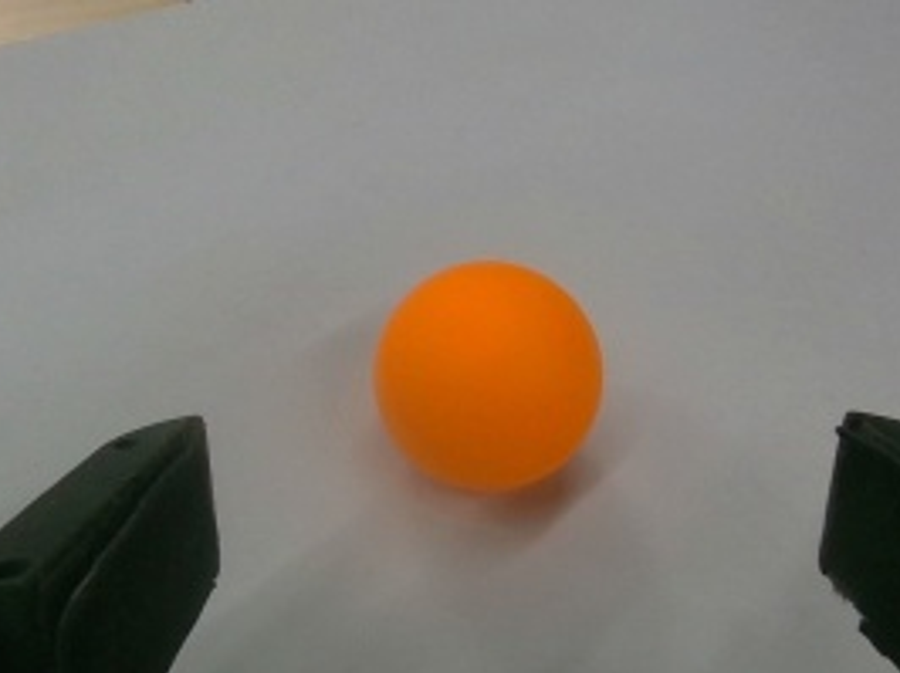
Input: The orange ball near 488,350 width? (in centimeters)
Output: 3.7
